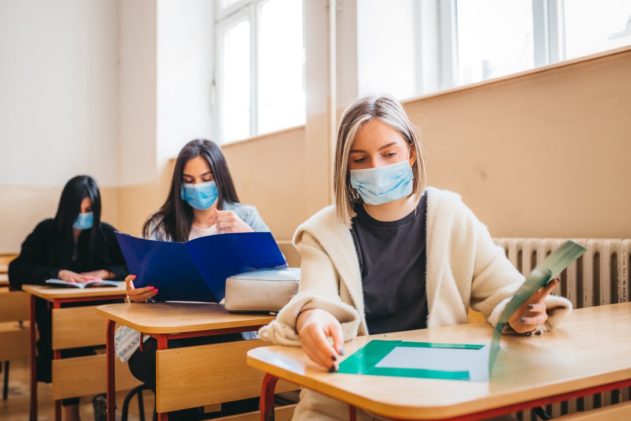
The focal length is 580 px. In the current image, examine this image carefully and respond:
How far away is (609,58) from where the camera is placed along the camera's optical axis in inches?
68.9

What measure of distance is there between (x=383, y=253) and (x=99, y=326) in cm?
152

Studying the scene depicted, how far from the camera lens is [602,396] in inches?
65.4

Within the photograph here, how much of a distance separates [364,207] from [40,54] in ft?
14.7

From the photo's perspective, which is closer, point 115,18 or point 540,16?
point 540,16

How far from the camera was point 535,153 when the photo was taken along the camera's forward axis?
6.43ft

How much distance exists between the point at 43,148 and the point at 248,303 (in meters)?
3.99

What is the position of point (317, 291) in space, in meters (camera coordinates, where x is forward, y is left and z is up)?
(1.14, 0.00, -0.16)

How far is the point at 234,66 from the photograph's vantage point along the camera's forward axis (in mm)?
4507

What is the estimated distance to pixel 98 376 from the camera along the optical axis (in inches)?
94.4

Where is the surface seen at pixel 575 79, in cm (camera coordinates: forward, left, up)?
(185, -84, 42)

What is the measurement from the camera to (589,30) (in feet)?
6.88

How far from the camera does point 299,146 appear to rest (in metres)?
3.18

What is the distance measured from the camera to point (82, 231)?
2.89 m

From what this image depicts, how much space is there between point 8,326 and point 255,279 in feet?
10.3

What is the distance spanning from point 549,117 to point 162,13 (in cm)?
341

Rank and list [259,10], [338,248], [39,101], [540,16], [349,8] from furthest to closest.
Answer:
[39,101] > [259,10] > [349,8] > [540,16] > [338,248]

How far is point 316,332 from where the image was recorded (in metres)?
0.89

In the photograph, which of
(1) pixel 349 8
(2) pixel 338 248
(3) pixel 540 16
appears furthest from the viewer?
(1) pixel 349 8

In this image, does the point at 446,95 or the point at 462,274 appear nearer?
the point at 462,274

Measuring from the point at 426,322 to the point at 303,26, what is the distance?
2.76 m

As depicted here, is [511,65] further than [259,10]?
No

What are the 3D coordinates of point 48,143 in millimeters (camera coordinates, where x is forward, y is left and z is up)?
(4905, 2270, 566)
